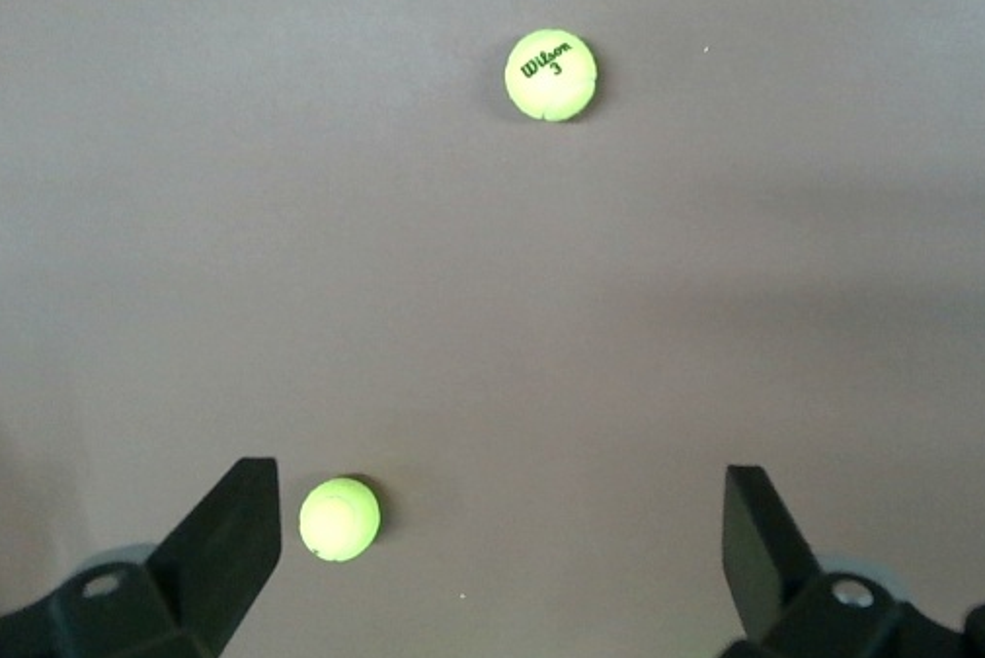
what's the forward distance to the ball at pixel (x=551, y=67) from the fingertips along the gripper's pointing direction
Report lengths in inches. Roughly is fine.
Looks like 16 in.

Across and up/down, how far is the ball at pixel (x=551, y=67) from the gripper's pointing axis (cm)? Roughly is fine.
Move the gripper 1 cm right and 14 cm up.

